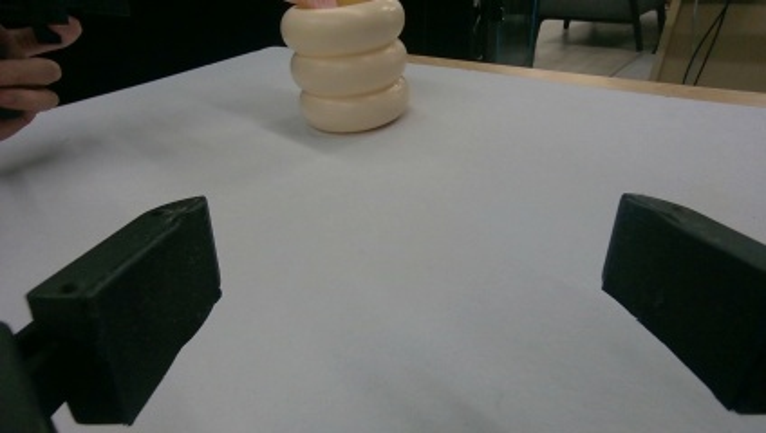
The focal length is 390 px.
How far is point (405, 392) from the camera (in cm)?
14.5
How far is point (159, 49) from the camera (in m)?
0.752
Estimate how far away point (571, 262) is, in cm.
19.0
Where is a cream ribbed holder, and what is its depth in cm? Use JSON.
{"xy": [345, 64], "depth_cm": 30.8}
